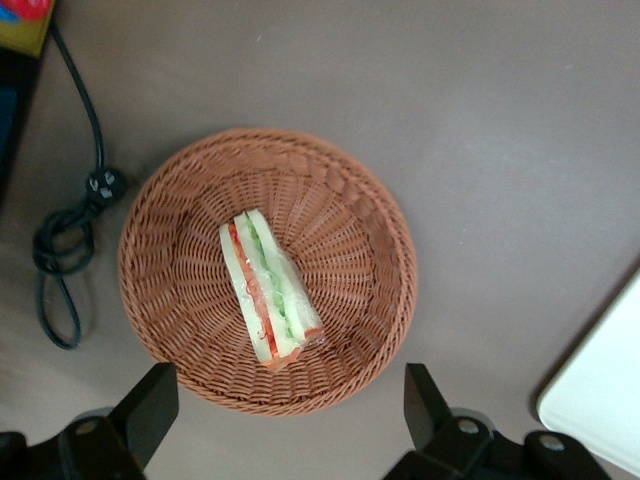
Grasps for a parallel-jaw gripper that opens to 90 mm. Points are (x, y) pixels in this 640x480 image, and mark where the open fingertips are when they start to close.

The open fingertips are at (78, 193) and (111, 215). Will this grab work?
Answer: Yes

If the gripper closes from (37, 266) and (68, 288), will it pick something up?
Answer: No

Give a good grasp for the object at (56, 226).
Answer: [[50, 205], [99, 242]]

